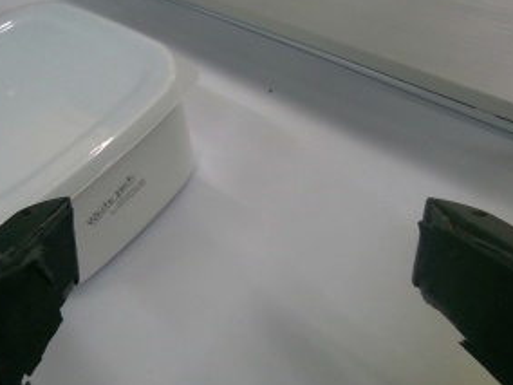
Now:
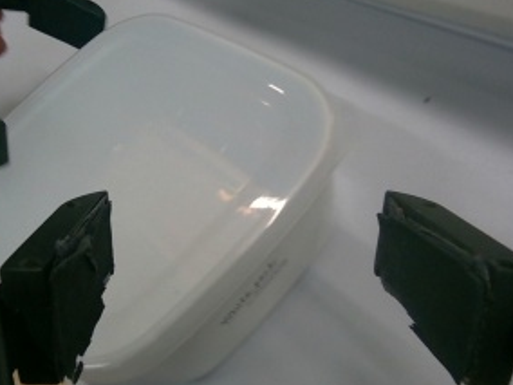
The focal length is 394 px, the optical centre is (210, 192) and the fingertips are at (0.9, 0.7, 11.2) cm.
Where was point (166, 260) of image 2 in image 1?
[36, 163]
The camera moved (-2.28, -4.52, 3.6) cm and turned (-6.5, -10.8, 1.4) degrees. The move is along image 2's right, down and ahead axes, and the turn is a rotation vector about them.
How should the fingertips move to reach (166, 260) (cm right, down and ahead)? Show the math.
Same point in image 1: (36, 163)
Lens distortion: small
With the camera's turn undone = (36, 163) rotated by (6.5, 10.8, -1.4) degrees = (116, 124)
Shift in y = 124 - 260 = -136 px
Pixels from centre = 124 - 192 = -68 px
Depth = (focal length * move down - pixels from centre * move ahead) / shift = (394 * (-4.52) - (-68) * 3.6) / (-136) = (-1780.88 - (-244.8)) / (-136) = -1536.08 / (-136) = 11.3 cm
Right of the camera = (x - centre x) * depth / focal length = (166 - 210) * 11.3 / 394 = -1.3 cm
Down from the camera = (y - centre y) * depth / focal length = (260 - 192) * 11.3 / 394 = 2.0 cm
From the fingertips = (right, down, depth) - fingertips = (-1.3, 2.0, 11.3) - (0.9, 0.7, 11.2) = (-2.2, 1.3, 0.1) cm
Between the fingers? maybe
